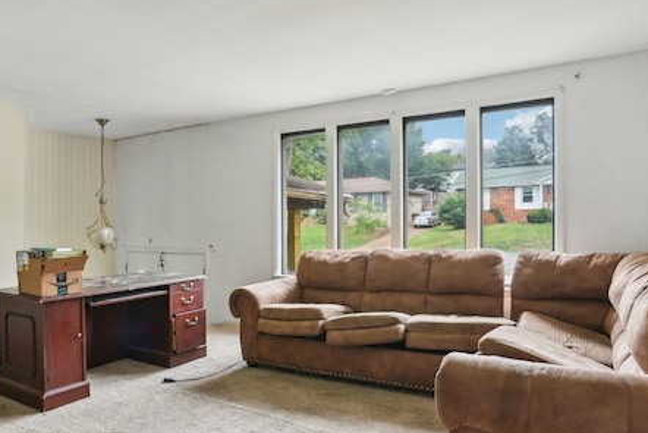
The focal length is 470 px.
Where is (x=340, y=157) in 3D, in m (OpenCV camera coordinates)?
(0.17, -0.62, 5.06)

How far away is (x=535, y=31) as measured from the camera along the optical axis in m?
3.27

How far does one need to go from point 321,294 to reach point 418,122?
74.7 inches

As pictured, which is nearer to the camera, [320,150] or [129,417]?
[129,417]

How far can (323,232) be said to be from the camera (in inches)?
201

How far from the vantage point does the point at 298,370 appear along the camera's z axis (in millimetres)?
3604

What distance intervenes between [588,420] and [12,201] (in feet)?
16.3

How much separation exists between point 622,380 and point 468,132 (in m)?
3.01

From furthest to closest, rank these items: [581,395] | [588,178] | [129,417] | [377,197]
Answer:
[377,197] > [588,178] > [129,417] > [581,395]

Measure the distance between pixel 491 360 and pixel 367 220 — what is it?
313 centimetres

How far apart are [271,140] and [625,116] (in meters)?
3.26

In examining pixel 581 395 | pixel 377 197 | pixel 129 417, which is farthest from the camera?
pixel 377 197

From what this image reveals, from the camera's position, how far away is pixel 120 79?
3.98 meters

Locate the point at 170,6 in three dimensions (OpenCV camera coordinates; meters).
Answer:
(-0.87, -1.18, 2.67)

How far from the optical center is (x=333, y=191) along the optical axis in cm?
498

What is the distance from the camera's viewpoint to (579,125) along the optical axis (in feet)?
12.9

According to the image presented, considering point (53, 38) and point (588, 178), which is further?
point (588, 178)

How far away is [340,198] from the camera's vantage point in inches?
198

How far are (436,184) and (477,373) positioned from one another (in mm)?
2971

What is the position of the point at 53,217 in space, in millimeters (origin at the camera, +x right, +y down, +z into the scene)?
(-3469, 21, 5836)

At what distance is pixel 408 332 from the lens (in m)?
3.22

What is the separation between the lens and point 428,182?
4.57 m

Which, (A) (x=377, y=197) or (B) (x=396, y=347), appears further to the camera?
(A) (x=377, y=197)
